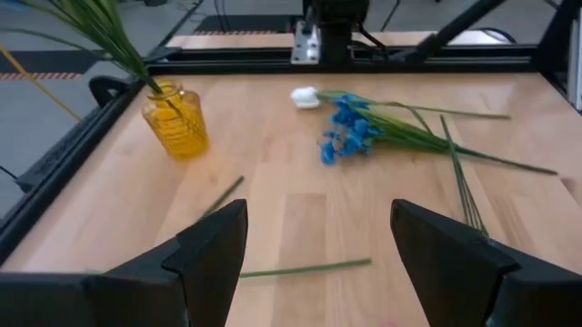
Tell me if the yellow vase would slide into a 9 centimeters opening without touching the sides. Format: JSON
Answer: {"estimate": true}
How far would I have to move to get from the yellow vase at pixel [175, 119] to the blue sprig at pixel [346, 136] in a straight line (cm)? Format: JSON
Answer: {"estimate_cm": 22}
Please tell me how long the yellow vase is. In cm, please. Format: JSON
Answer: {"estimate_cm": 11}
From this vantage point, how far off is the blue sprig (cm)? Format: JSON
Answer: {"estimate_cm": 40}
